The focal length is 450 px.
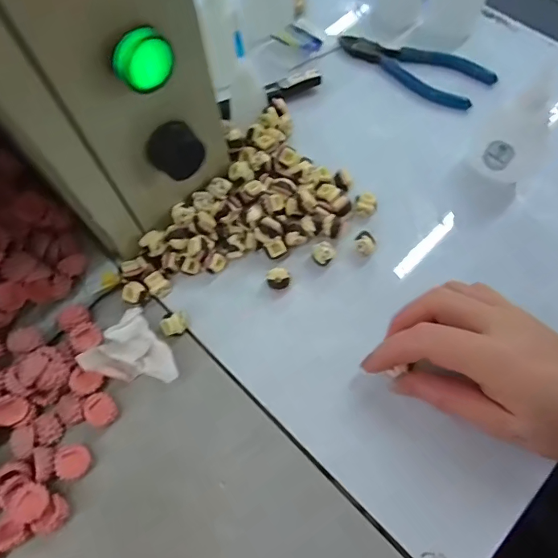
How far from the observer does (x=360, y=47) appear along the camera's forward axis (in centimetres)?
39.7

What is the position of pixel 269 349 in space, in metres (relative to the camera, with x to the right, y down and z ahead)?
(-0.007, 0.046, 0.297)

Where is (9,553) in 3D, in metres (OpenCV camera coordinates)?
(-0.152, 0.155, 0.257)

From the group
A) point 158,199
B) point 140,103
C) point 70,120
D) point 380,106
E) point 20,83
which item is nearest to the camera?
point 20,83

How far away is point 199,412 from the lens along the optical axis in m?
0.301

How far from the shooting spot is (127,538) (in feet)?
0.867

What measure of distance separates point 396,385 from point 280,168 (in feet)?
0.578

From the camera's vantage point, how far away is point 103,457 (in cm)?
28.0

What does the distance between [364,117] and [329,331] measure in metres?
0.192

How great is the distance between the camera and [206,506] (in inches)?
11.10

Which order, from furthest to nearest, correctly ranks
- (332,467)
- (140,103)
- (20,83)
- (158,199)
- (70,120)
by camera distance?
(158,199), (332,467), (140,103), (70,120), (20,83)

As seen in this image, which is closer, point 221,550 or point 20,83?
point 20,83

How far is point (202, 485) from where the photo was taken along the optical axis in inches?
11.29

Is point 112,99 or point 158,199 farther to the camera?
point 158,199

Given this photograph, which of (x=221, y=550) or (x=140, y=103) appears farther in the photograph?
(x=221, y=550)

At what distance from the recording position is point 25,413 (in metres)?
0.282

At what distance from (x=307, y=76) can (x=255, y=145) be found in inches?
3.24

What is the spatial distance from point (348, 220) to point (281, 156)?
0.223 feet

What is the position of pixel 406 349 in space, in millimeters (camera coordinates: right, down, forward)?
(73, 41, 261)

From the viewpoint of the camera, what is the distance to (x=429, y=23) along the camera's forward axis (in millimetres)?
402

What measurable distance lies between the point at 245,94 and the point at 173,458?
0.264 meters

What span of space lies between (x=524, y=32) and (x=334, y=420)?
1.197 feet

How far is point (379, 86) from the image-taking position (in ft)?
1.252
